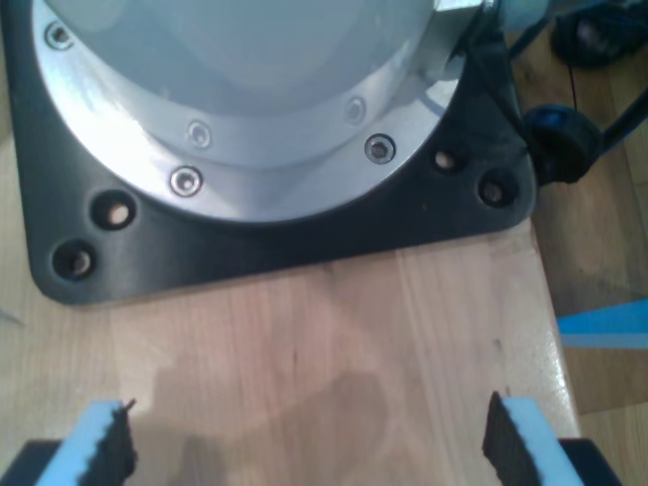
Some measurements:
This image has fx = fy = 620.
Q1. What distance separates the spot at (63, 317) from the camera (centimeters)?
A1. Approx. 17.8 cm.

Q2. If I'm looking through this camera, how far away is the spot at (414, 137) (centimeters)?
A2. Approx. 17.3 cm.

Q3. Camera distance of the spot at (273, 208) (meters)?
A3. Approx. 0.170 m.

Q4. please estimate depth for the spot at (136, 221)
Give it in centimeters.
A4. Approx. 17.9 cm.

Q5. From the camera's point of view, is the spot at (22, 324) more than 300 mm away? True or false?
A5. False.

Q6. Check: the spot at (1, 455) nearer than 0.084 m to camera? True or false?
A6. False.

